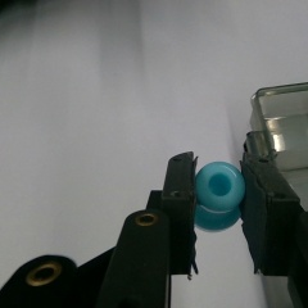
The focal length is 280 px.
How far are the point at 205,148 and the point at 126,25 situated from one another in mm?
160

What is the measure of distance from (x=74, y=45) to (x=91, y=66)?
35mm

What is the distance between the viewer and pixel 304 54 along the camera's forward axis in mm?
243

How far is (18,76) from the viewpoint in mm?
288

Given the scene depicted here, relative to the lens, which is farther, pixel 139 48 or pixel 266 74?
pixel 139 48

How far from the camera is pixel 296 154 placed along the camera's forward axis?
0.174m

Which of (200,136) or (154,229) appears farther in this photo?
(200,136)

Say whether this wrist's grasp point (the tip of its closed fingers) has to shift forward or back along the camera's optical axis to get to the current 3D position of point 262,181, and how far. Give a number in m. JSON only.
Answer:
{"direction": "back", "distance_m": 0.037}

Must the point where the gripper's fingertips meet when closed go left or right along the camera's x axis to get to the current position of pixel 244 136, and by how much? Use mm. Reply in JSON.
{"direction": "right", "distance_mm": 52}

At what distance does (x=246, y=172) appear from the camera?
0.082 meters

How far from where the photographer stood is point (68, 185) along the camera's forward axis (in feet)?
0.771

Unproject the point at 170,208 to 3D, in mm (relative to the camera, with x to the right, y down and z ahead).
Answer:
(4, 13, 69)

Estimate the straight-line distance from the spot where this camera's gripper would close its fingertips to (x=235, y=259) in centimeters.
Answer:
11.0

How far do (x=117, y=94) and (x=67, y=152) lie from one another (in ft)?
0.221

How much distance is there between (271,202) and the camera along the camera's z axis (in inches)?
2.56

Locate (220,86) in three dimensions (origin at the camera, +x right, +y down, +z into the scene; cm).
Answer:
(6.0, -6.1, 24.5)

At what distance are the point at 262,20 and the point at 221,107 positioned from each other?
0.359ft

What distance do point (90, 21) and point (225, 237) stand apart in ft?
0.832

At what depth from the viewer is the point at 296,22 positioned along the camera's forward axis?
0.258 meters

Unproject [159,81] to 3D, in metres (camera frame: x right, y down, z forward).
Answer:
(0.006, -0.067, 0.259)

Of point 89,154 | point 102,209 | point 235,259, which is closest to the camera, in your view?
point 235,259

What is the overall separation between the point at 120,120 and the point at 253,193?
189mm

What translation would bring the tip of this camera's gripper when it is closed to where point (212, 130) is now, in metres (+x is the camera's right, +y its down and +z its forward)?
(0.026, -0.026, 0.120)

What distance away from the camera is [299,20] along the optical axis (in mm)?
259

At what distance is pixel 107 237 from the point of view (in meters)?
0.213

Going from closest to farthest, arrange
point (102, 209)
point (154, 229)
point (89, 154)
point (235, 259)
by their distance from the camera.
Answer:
1. point (154, 229)
2. point (235, 259)
3. point (102, 209)
4. point (89, 154)

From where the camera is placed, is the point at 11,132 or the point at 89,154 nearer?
the point at 89,154
